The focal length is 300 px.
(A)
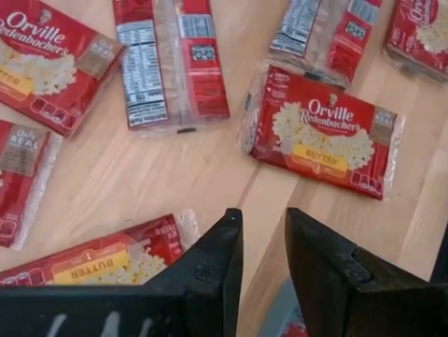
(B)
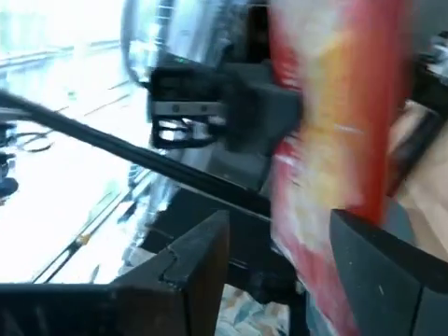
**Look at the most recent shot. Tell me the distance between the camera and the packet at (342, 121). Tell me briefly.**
I'd estimate 112 mm.

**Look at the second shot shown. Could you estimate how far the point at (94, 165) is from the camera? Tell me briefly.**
The depth is 3528 mm.

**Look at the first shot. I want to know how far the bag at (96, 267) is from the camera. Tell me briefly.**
That's 263 mm.

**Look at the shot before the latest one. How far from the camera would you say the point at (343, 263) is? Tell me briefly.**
It's 64 mm away.

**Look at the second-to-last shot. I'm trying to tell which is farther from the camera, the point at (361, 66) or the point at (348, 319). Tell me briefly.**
That would be the point at (361, 66).

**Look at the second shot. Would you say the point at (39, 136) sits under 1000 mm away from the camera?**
no

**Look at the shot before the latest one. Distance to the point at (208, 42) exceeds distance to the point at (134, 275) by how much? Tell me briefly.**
Estimated 51 mm.

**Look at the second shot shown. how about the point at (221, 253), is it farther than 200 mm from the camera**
no

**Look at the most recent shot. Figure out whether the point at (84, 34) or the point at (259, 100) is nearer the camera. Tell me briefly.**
The point at (259, 100), by the look of it.

